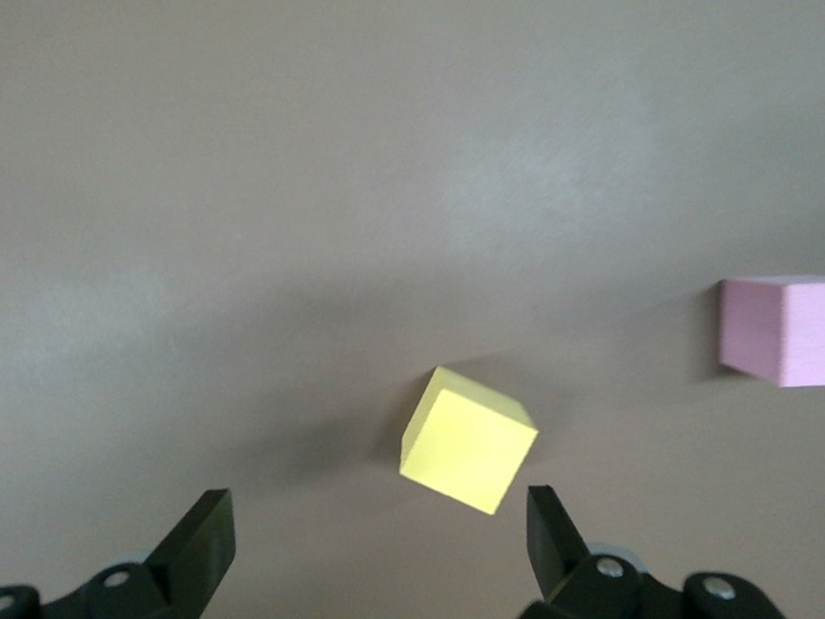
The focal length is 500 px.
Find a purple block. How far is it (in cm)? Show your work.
Pixel: (771, 315)
Opposite edges: (772, 277), (772, 381)
Apparent size = 381 − 277 = 104 px
Actual size ≈ 6.2 cm
Distance = focal length × actual size / apparent size = 500 × 6.2 / 104 = 29.8 cm
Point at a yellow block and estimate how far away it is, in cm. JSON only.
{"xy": [468, 439], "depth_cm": 29.6}
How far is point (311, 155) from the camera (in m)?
0.334
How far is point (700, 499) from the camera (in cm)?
36.1
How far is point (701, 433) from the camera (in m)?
0.355
